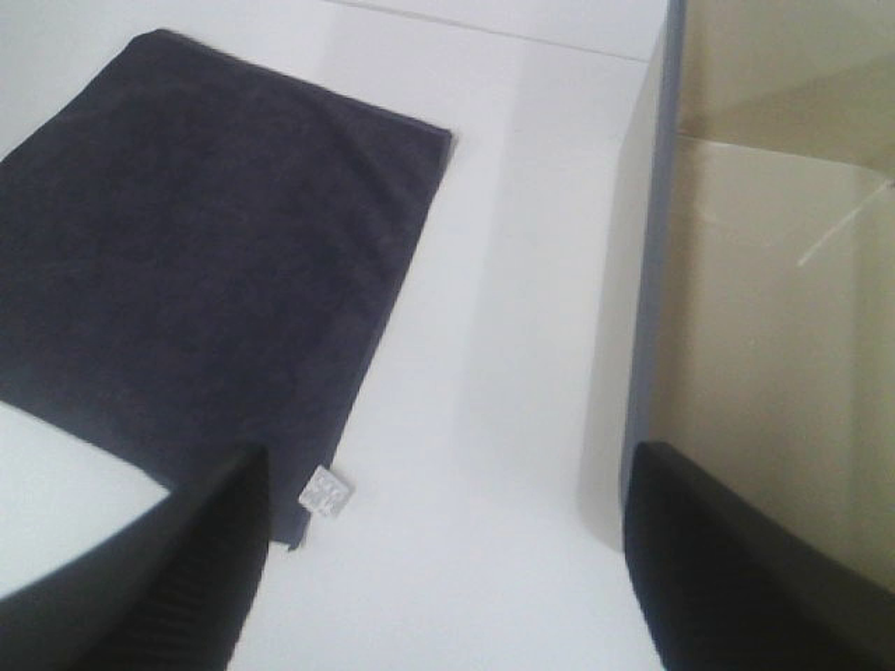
For the white tag, the width is 29 mm.
